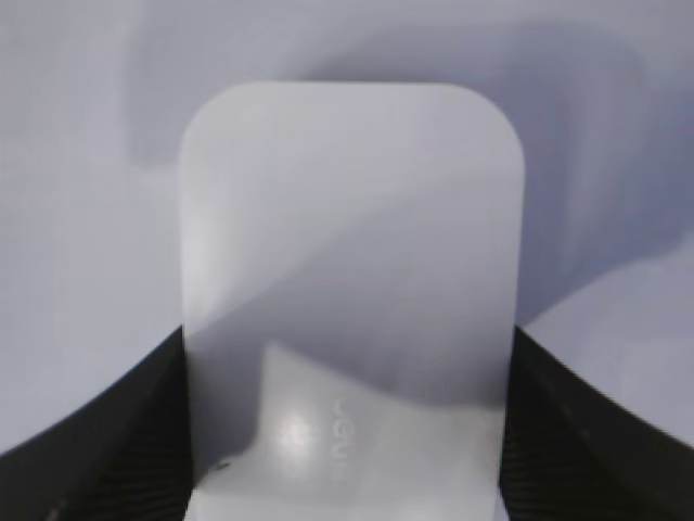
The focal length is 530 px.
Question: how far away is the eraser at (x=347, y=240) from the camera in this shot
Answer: I'd estimate 9.6 centimeters.

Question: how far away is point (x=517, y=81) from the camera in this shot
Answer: I'd estimate 13.0 centimeters.

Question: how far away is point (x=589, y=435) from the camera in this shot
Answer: I'd estimate 7.4 centimeters.

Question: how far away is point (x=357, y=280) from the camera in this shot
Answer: I'd estimate 9.7 centimeters.

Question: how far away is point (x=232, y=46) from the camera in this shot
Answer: I'd estimate 12.5 centimeters.

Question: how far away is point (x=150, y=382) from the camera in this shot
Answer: I'd estimate 8.9 centimeters.

